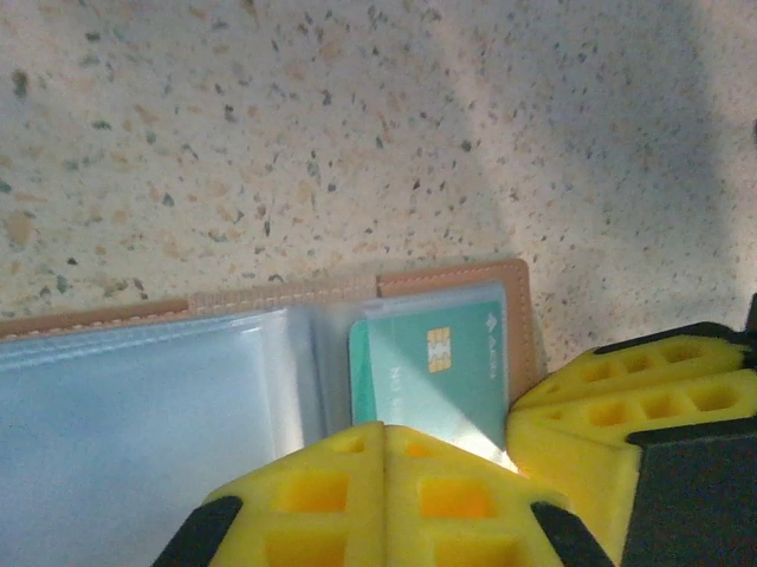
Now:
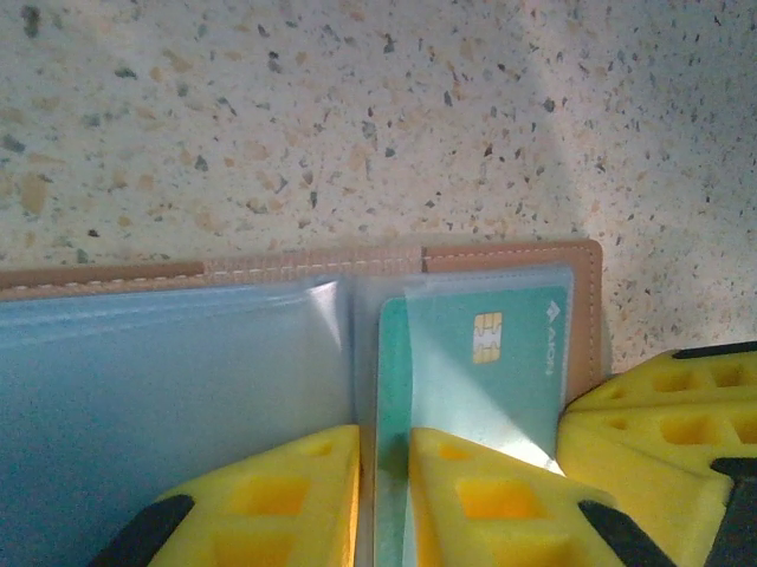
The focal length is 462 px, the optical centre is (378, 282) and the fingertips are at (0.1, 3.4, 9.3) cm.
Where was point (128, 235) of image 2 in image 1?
[103, 262]
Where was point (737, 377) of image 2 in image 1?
[643, 364]
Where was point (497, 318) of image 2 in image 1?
[446, 332]
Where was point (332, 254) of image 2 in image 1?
[297, 286]
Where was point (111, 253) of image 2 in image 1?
[88, 278]
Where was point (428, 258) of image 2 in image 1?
[382, 284]
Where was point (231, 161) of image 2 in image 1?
[194, 197]
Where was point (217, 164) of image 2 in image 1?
[181, 200]
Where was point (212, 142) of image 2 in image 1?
[177, 181]
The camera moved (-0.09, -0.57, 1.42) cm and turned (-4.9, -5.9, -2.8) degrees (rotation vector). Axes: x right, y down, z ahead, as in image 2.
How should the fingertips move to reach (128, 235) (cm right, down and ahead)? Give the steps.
Match in image 1: (103, 262)
Lens distortion: small
With the camera's turn undone = (103, 262) rotated by (4.9, 5.9, 2.8) degrees = (164, 213)
Parallax in x = 164 - 128 = 36 px
Pixels from centre = 164 - 378 = -214 px
Depth = (focal length * move right - pixels from centre * move ahead) / parallax = (462 * (-0.09) - (-214) * 1.42) / 36 = (-41.58 - (-303.88)) / 36 = 262.3 / 36 = 7.3 cm
Right of the camera = (x - centre x) * depth / focal length = (128 - 378) * 7.3 / 462 = -4.0 cm
Down from the camera = (y - centre y) * depth / focal length = (235 - 282) * 7.3 / 462 = -0.7 cm
Offset = (right, down, depth) - fingertips = (-4.0, -0.7, 7.3) - (0.1, 3.4, 9.3) = (-4.1, -4.1, -2.0) cm
Would the fingertips close on that exact spot? no
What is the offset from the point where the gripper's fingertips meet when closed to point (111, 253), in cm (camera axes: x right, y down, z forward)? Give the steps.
Match in image 1: (88, 278)
Lens distortion: small
With the camera's turn undone = (88, 278) rotated by (4.9, 5.9, 2.8) degrees = (151, 227)
Parallax in x = 151 - 111 = 40 px
Pixels from centre = 151 - 378 = -227 px
Depth = (focal length * move right - pixels from centre * move ahead) / parallax = (462 * (-0.09) - (-227) * 1.42) / 40 = (-41.58 - (-322.34)) / 40 = 280.76 / 40 = 7.0 cm
Right of the camera = (x - centre x) * depth / focal length = (111 - 378) * 7.0 / 462 = -4.0 cm
Down from the camera = (y - centre y) * depth / focal length = (253 - 282) * 7.0 / 462 = -0.4 cm
Offset = (right, down, depth) - fingertips = (-4.0, -0.4, 7.0) - (0.1, 3.4, 9.3) = (-4.1, -3.8, -2.3) cm
Would the fingertips close on that exact spot? no
